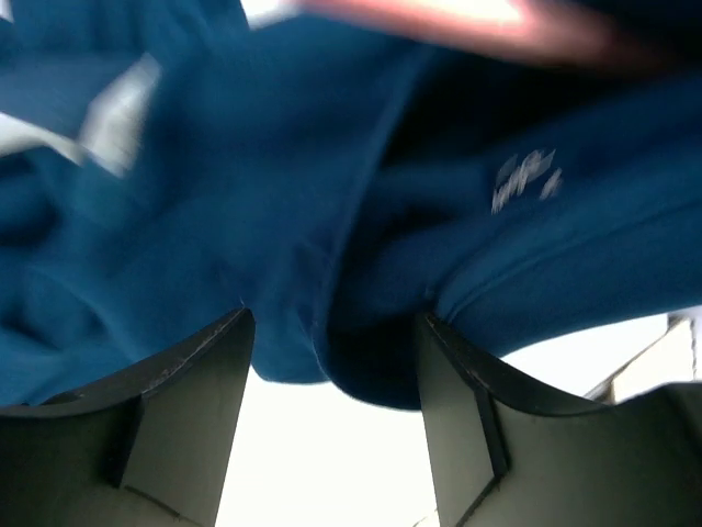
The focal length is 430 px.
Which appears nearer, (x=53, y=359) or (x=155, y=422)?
(x=155, y=422)

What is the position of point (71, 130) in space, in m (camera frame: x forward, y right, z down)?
(0.146, -0.095, -0.048)

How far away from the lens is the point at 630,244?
108mm

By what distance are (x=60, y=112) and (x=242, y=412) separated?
18.6 cm

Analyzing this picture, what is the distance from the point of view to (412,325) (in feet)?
0.483

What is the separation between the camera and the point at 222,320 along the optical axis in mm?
132

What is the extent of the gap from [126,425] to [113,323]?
0.120 meters

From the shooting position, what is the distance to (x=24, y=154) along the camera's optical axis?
0.151 meters

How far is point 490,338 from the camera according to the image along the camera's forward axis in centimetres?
12.6

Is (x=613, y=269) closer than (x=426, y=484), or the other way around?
(x=613, y=269)

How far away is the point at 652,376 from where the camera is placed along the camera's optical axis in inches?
20.69

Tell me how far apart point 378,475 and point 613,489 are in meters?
0.307

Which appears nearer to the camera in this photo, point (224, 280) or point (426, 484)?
point (224, 280)

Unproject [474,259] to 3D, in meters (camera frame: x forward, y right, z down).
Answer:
(0.125, 0.037, -0.003)

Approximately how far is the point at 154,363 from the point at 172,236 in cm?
9.7

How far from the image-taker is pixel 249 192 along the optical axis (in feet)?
0.580

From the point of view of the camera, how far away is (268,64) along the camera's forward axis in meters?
0.156

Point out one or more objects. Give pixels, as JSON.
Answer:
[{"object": "hanger", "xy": [472, 22]}, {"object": "t-shirt", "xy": [274, 198]}]
